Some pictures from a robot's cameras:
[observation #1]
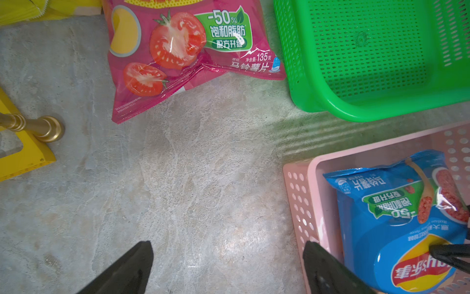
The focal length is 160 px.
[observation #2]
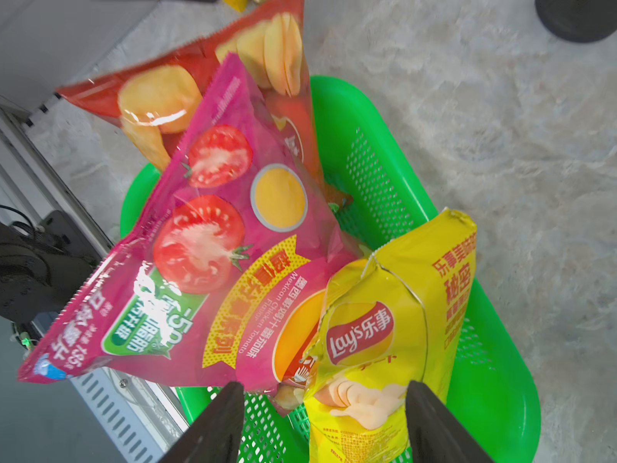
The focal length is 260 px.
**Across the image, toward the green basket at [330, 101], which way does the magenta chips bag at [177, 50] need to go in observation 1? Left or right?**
right

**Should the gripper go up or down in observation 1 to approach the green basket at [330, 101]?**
up

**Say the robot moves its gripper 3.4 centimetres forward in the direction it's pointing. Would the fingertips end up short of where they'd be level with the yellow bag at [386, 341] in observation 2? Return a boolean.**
true

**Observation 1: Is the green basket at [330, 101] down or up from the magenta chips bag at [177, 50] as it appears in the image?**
down

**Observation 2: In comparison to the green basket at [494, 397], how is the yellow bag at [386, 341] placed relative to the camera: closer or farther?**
closer

